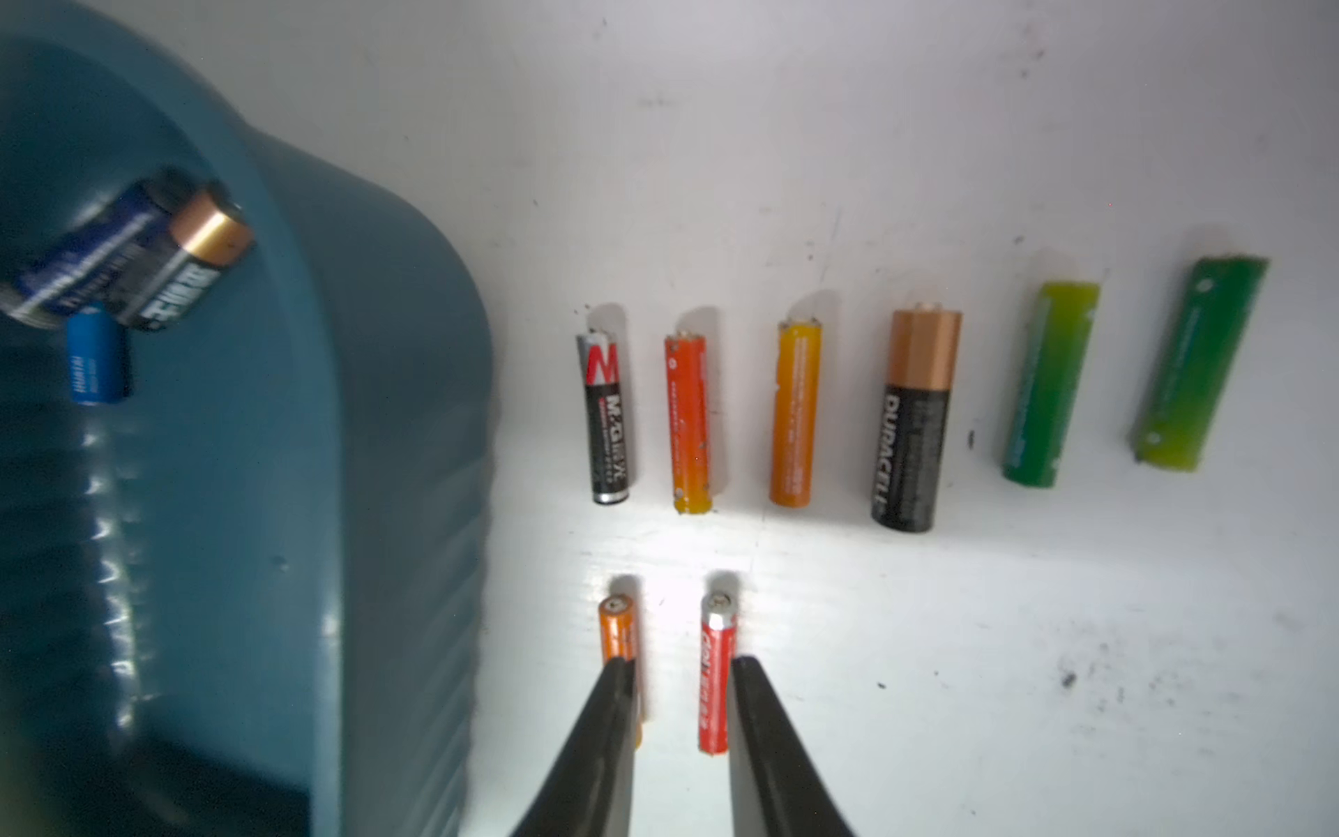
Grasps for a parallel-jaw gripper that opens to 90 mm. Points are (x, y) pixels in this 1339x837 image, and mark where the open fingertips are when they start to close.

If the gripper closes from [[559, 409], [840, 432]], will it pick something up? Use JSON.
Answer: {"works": false, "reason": "blocked"}

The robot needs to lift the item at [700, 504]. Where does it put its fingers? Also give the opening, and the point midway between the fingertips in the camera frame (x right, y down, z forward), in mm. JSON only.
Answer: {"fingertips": [[673, 257], [705, 566]], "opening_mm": 76, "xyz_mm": [6, 1, 122]}

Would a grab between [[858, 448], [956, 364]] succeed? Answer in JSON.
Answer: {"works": false, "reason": "finger_hits_object"}

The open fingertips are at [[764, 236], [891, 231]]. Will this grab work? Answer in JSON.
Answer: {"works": false, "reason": "misses"}

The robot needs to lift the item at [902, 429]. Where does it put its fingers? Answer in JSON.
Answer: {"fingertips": [[830, 413], [983, 419]]}

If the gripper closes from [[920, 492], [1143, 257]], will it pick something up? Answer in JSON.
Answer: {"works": false, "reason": "slips"}

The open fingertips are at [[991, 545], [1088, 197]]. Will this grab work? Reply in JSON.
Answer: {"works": true}

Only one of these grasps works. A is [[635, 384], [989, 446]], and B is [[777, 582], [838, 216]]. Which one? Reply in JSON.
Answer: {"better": "B", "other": "blocked"}

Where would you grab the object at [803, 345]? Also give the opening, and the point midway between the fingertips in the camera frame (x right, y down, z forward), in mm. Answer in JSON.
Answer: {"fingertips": [[793, 278], [796, 531]], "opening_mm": 60, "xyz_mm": [32, -1, 118]}

